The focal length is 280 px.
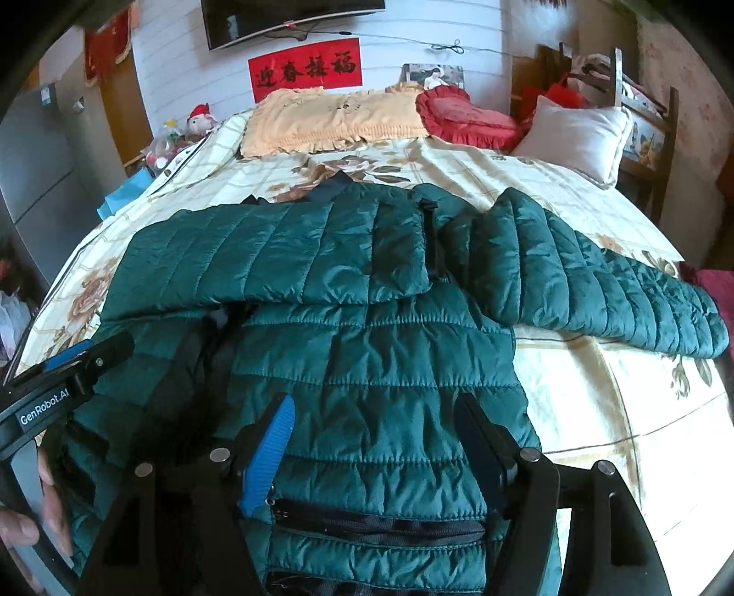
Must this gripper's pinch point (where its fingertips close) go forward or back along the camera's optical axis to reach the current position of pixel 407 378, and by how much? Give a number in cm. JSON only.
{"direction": "forward", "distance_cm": 3.9}

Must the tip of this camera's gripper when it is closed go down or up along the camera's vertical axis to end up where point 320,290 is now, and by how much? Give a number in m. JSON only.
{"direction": "up", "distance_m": 0.062}

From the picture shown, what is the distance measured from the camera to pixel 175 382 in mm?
171

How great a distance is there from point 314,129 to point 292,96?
0.26 m

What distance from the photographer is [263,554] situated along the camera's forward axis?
10.3 cm

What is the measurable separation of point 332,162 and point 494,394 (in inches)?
22.01

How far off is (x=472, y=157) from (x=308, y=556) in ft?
2.25

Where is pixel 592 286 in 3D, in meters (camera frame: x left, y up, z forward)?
(-0.189, 0.033, 0.184)

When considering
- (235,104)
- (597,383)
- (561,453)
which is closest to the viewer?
(561,453)

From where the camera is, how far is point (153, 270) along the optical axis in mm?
238

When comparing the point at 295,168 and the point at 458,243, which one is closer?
the point at 458,243

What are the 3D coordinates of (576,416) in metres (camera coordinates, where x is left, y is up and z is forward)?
(-0.152, -0.067, 0.160)

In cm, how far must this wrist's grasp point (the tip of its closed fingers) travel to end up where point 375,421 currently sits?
2.7

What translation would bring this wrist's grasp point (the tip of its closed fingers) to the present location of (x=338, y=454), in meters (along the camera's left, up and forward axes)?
(0.018, -0.032, 0.011)

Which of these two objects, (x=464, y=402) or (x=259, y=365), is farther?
(x=259, y=365)

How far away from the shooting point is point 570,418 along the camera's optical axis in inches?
6.29

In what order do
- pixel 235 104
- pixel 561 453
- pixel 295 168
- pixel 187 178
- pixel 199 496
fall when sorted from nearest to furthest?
1. pixel 199 496
2. pixel 561 453
3. pixel 295 168
4. pixel 187 178
5. pixel 235 104

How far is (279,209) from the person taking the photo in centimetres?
27.5

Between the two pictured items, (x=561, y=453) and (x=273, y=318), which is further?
(x=273, y=318)

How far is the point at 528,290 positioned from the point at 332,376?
0.15 meters

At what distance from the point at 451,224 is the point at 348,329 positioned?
0.462ft

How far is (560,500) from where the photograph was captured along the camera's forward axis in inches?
2.28

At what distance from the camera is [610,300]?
0.18 meters

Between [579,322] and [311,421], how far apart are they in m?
0.21

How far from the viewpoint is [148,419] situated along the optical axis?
15.0cm

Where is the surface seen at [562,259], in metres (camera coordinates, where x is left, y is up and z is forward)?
(-0.170, 0.058, 0.202)

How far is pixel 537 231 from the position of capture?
21.0 centimetres
